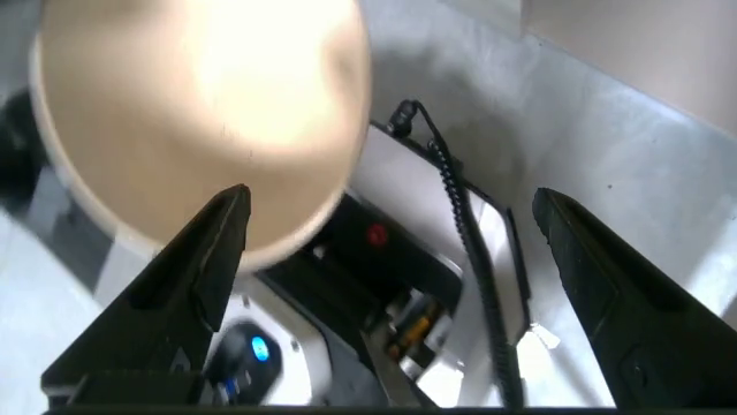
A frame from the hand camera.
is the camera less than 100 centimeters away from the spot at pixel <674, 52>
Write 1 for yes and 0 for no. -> 1
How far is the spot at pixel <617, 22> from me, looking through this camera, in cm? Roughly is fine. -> 48 centimeters
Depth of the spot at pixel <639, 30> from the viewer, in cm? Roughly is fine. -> 48 centimeters
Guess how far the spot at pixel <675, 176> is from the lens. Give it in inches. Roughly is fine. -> 23 inches
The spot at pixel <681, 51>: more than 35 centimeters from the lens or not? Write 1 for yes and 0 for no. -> 1
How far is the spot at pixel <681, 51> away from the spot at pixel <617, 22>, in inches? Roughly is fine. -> 3 inches
